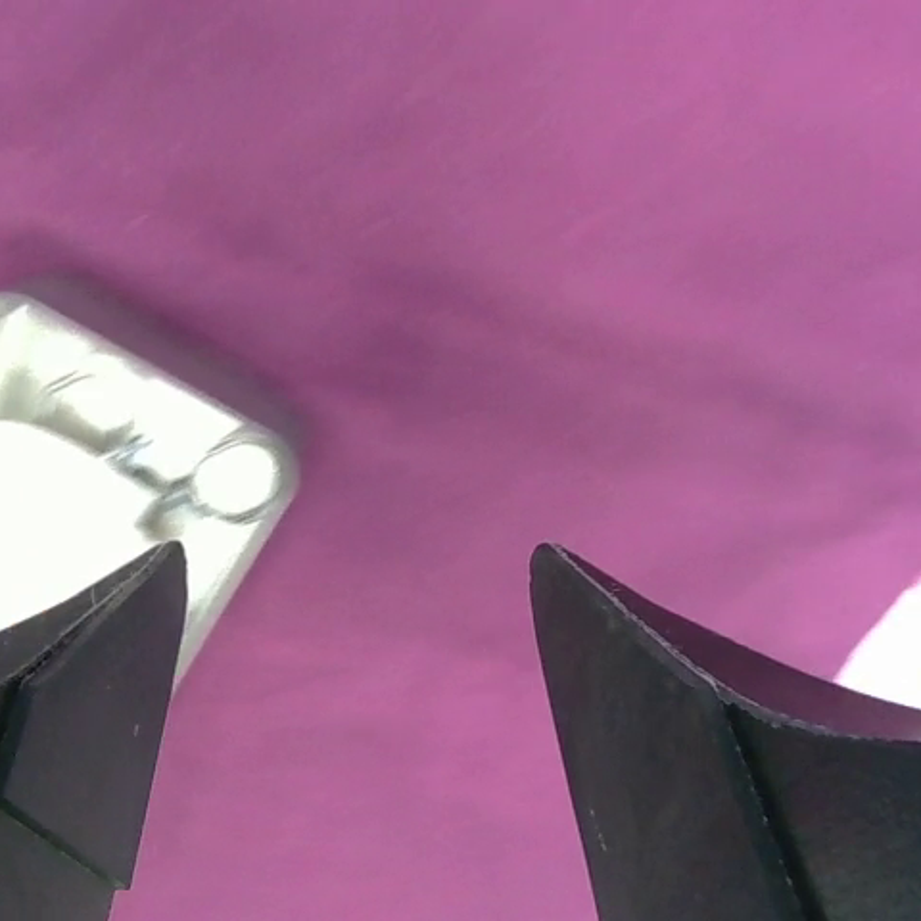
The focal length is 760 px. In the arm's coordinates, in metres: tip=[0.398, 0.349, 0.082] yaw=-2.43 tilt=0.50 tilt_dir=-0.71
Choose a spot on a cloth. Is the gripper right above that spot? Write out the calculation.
Cloth: at (593, 277)
Going straight down, the gripper lands at: (379, 451)
Offset right in the picture ≈ 0.052 m
Offset up in the picture ≈ 0.048 m
Picture right, in the arm's axes = (cos(yaw), sin(yaw)) = (cos(-2.43), sin(-2.43)) = (-0.757, -0.653)
Picture up, in the arm's axes = (-sin(yaw), cos(yaw)) = (0.653, -0.757)
Move = offset right × picture right + offset up × picture up = 0.052 × (-0.757, -0.653) + 0.048 × (0.653, -0.757) = (-0.008, -0.070) m
Target = tip + move = (0.398, 0.349) + (-0.008, -0.070) = (0.390, 0.279) m
Length of the move = √((-0.008)² + (-0.070)²) = 0.070 m
Lined up (within 0.02 m)? 0.070 ≥ 0.02, so no
